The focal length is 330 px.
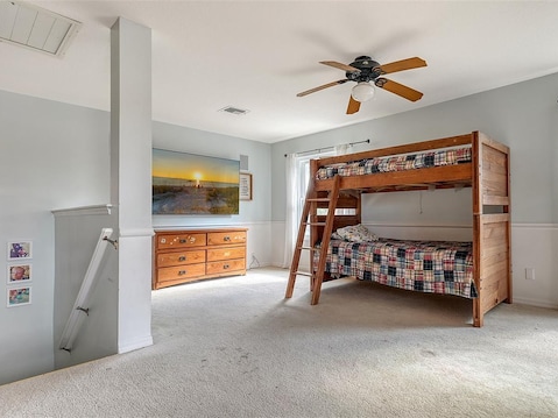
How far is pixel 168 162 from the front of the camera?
4810 millimetres

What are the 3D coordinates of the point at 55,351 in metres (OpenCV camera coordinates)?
(-2.35, 1.51, 3.77)

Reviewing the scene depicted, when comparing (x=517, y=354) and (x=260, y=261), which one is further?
(x=260, y=261)

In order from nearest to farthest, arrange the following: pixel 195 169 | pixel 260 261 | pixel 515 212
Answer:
1. pixel 515 212
2. pixel 195 169
3. pixel 260 261

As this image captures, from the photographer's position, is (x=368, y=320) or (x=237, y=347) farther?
(x=368, y=320)

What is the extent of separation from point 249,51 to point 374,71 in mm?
1046

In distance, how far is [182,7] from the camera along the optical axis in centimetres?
223

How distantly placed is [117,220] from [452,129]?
3562 mm

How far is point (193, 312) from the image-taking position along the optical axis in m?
3.18

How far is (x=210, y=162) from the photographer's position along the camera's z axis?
17.1 ft

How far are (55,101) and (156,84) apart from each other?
138 centimetres

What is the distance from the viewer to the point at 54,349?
3.79 meters

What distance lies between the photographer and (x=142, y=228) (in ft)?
7.89

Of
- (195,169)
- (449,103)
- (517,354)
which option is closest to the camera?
(517,354)

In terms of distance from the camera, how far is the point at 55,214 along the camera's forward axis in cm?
380

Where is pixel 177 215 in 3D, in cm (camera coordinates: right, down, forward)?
(-143, 10, 494)

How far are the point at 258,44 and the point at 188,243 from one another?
278 centimetres

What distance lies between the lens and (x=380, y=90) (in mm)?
3506

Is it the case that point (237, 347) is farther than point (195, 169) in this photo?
No

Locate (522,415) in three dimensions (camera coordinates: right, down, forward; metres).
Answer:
(1.10, 0.93, 1.38)

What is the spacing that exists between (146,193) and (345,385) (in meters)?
1.80

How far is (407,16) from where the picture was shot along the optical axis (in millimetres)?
2179

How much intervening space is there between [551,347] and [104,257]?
3.17 metres
